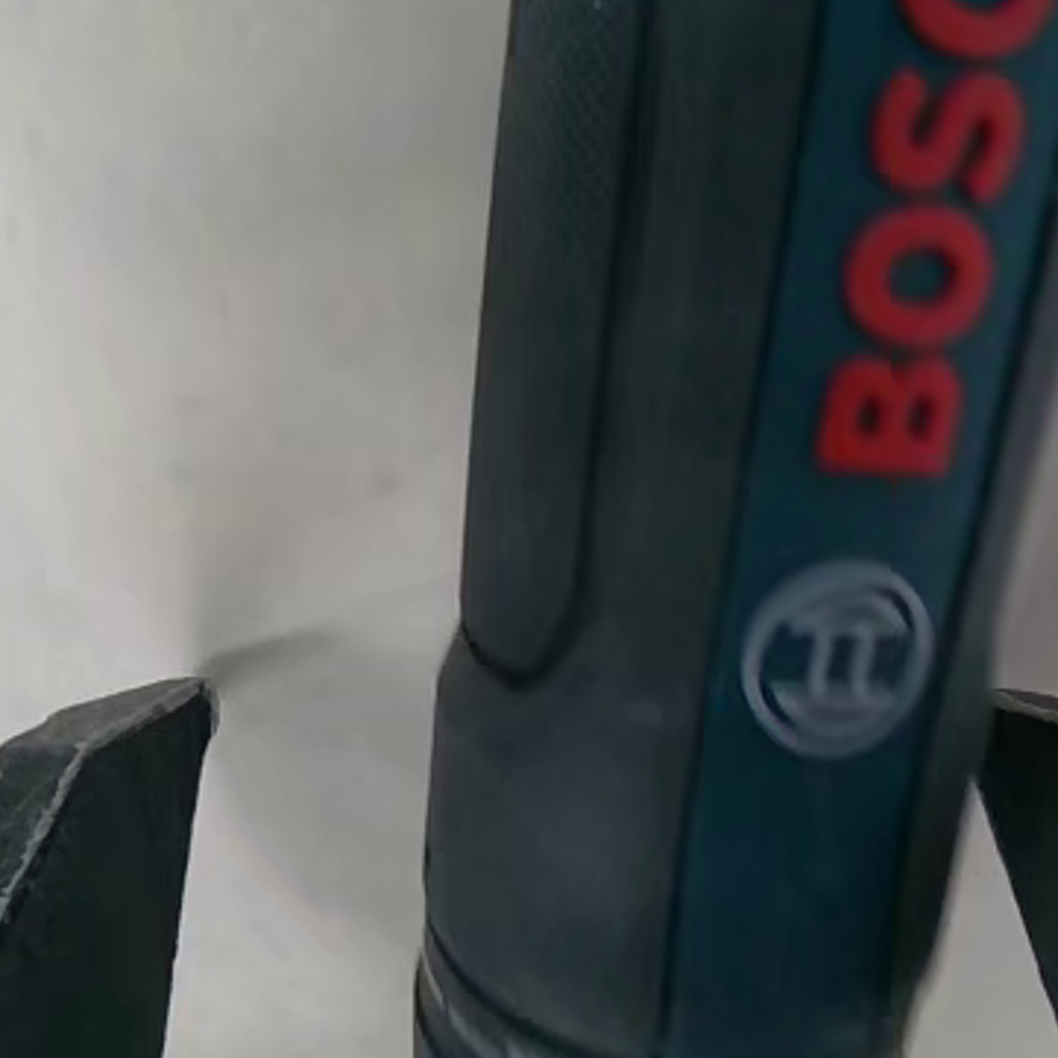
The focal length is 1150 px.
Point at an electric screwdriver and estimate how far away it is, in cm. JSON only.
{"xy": [804, 139], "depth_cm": 5.9}
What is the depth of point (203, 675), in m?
0.107
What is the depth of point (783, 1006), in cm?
7.6
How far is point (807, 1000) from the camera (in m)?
0.076
